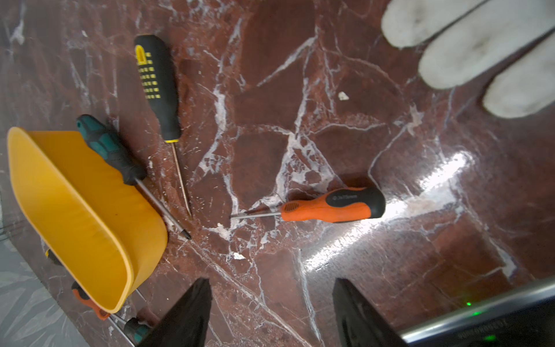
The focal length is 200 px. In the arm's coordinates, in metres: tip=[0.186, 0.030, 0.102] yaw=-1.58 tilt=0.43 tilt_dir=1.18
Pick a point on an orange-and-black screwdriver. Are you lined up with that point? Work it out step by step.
Orange-and-black screwdriver: pixel (330, 205)
Where the gripper would land: (309, 210)
Gap right in the picture ≈ 0.017 m
Gap up in the picture ≈ 0.009 m
Picture right, in the arm's axes = (cos(yaw), sin(yaw)) = (cos(-1.58), sin(-1.58)) = (-0.009, -1.000)
Picture up, in the arm's axes = (-sin(yaw), cos(yaw)) = (1.000, -0.009)
Move = gap right × picture right + gap up × picture up = 0.017 × (-0.009, -1.000) + 0.009 × (1.000, -0.009) = (0.009, -0.017) m
Target = tip + move = (0.186, 0.030) + (0.009, -0.017) = (0.195, 0.013) m
Length of the move = √(0.009² + (-0.017)²) = 0.019 m
Lined up (within 0.02 m)? 0.019 < 0.02, so yes
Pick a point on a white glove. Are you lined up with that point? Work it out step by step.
White glove: pixel (465, 54)
Where the gripper would land: (309, 210)
Gap right in the picture ≈ 0.083 m
Gap up in the picture ≈ 0.107 m
Picture right, in the arm's axes = (cos(yaw), sin(yaw)) = (cos(-1.58), sin(-1.58)) = (-0.009, -1.000)
Picture up, in the arm's axes = (-sin(yaw), cos(yaw)) = (1.000, -0.009)
Move = gap right × picture right + gap up × picture up = 0.083 × (-0.009, -1.000) + 0.107 × (1.000, -0.009) = (0.106, -0.084) m
Target = tip + move = (0.186, 0.030) + (0.106, -0.084) = (0.292, -0.054) m
Length of the move = √(0.106² + (-0.084)²) = 0.135 m
Lined up (within 0.02 m)? 0.135 ≥ 0.02, so no
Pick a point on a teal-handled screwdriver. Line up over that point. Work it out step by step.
Teal-handled screwdriver: pixel (111, 150)
Where the gripper would land: (309, 210)
Gap right in the picture ≈ -0.250 m
Gap up in the picture ≈ 0.029 m
Picture right, in the arm's axes = (cos(yaw), sin(yaw)) = (cos(-1.58), sin(-1.58)) = (-0.009, -1.000)
Picture up, in the arm's axes = (-sin(yaw), cos(yaw)) = (1.000, -0.009)
Move = gap right × picture right + gap up × picture up = -0.250 × (-0.009, -1.000) + 0.029 × (1.000, -0.009) = (0.031, 0.250) m
Target = tip + move = (0.186, 0.030) + (0.031, 0.250) = (0.217, 0.280) m
Length of the move = √(0.031² + 0.250²) = 0.252 m
Lined up before moving (within 0.02 m)? 0.252 ≥ 0.02, so no
